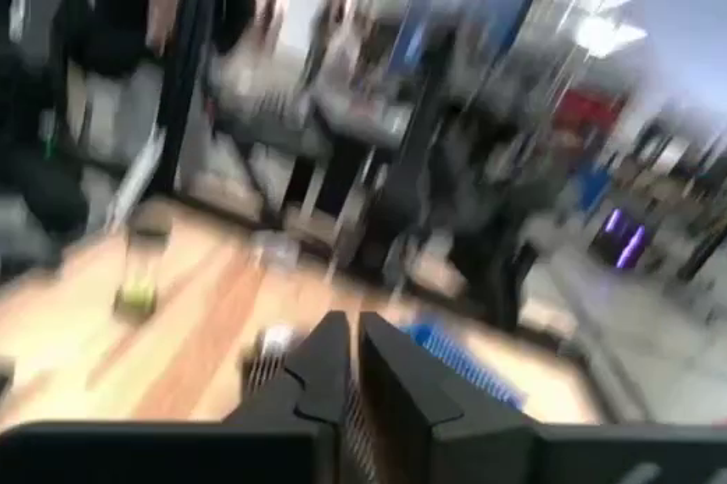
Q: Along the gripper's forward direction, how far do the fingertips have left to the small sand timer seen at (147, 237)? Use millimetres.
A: 345 millimetres.
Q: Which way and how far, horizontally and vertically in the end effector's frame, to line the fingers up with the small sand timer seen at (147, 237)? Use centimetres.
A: Left: 17.9 centimetres / down: 9.2 centimetres.
